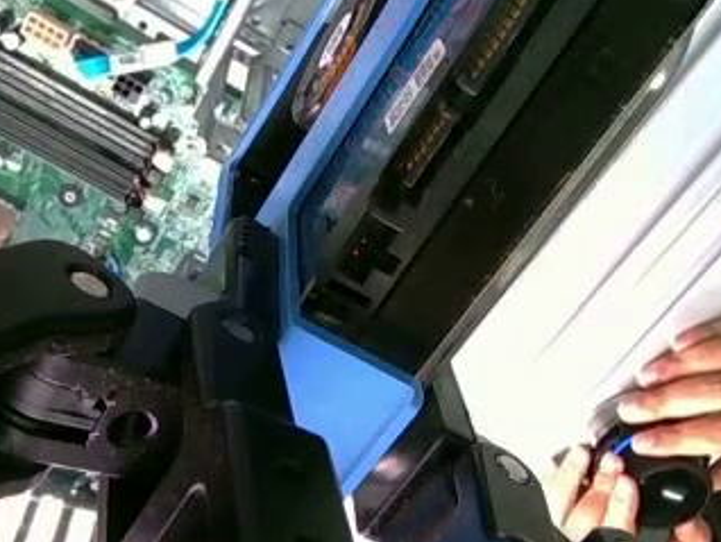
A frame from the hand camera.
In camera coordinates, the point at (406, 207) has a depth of 0.131 metres.
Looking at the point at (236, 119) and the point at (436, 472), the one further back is the point at (236, 119).
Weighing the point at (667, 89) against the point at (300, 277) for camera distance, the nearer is the point at (300, 277).
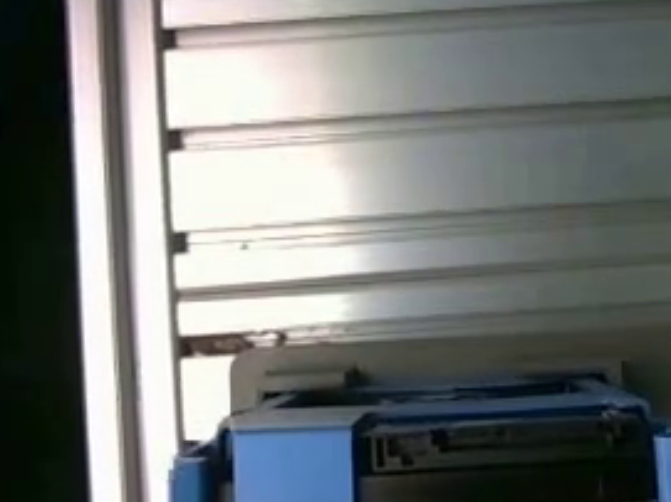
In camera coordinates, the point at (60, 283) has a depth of 1.249 metres.
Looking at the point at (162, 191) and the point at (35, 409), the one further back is the point at (35, 409).
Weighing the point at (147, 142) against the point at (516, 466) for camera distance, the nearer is the point at (516, 466).
